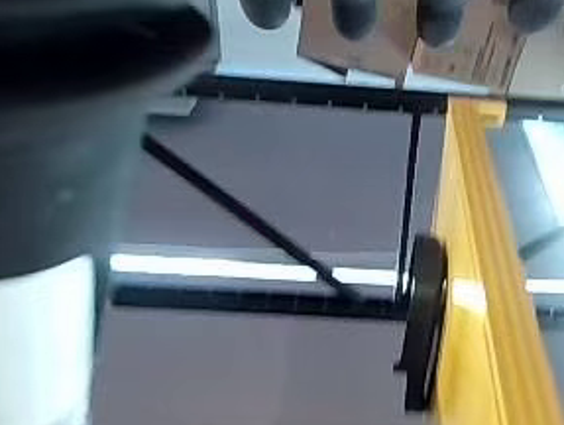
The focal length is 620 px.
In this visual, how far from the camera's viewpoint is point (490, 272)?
60.1cm

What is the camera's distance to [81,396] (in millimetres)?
87

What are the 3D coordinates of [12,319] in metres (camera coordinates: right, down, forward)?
(-0.028, 0.011, 0.072)

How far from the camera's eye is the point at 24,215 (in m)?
0.068

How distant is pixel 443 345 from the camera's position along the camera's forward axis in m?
0.769

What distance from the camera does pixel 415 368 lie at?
812mm

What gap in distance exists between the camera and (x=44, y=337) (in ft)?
0.250

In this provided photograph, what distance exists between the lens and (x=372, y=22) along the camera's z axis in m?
0.173

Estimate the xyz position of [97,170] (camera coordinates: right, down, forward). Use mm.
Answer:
(-20, -5, 72)

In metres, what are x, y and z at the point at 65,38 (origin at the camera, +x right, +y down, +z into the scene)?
(-0.021, -0.018, 0.063)

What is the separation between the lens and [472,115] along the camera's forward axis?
2.922ft

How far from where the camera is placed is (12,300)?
0.071 m
